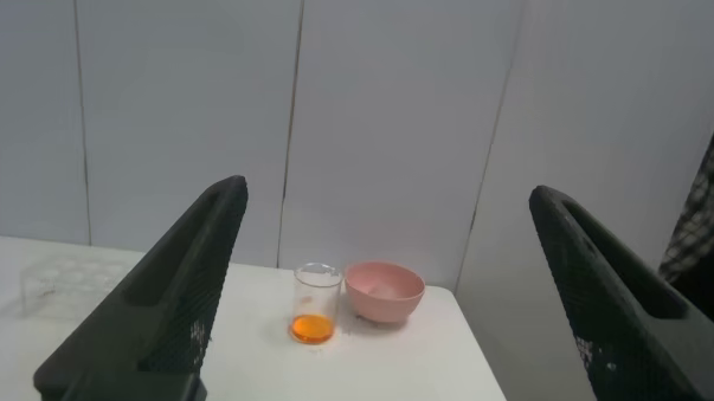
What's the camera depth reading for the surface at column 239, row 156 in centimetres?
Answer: 77.2 cm.
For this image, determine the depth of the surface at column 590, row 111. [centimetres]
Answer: 73.2 cm.
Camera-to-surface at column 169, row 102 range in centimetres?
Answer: 74.2 cm.
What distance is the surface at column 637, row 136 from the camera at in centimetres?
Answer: 73.7 cm.
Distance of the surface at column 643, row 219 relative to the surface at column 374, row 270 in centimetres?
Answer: 55.6 cm.
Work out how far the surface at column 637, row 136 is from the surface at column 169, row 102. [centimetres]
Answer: 90.3 cm.
